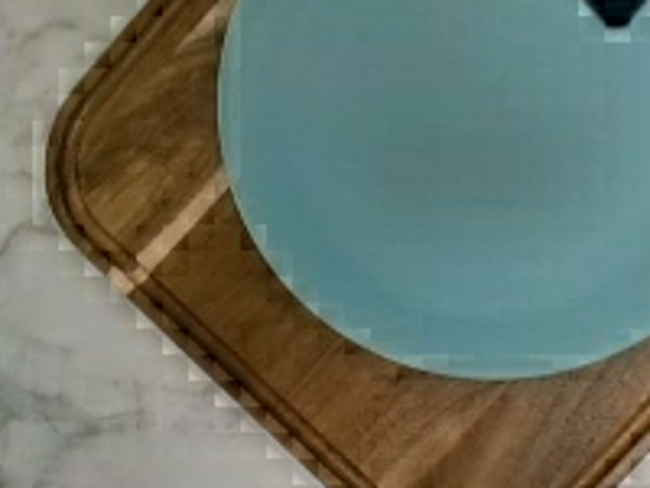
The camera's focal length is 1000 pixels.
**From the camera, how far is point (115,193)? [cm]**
That's 50.6cm.

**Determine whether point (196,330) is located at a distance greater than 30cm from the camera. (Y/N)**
Y

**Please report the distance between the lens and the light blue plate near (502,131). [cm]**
It's 45.3cm away.

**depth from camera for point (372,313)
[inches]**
That's 17.7in.

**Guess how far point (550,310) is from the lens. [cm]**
About 43.4cm.

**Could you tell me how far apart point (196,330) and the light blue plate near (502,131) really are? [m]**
Around 0.174m, point to point.

